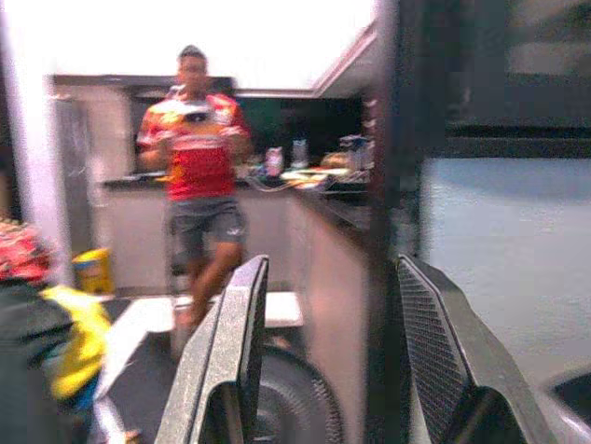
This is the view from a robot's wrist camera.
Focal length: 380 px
The camera sees the point at (434, 14) at a depth of 17 in.
A string stretched from the point at (434, 14) to the point at (438, 288) would measure 17 in.
The distance between the camera and the point at (471, 244) comes out to 18 in.
